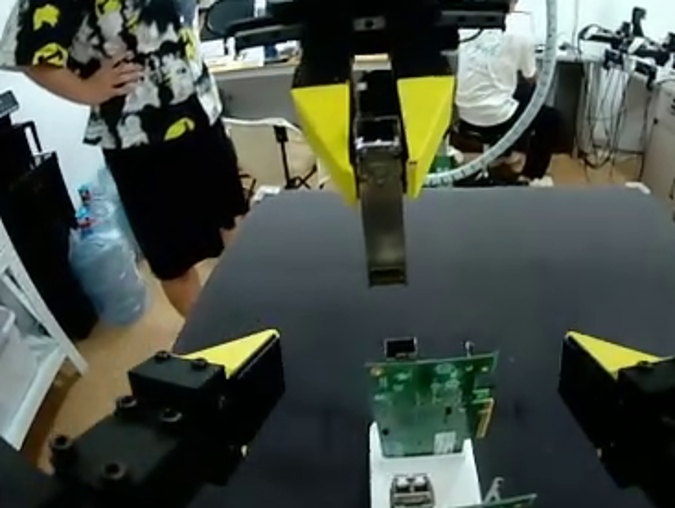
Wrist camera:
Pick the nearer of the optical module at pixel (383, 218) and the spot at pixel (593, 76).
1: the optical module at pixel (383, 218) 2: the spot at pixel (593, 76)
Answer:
1
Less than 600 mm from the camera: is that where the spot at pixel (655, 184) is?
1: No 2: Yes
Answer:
1
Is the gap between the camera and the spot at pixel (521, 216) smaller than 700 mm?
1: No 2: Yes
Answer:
2
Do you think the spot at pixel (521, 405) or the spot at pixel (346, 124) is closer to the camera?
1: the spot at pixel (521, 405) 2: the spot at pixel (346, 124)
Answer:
2
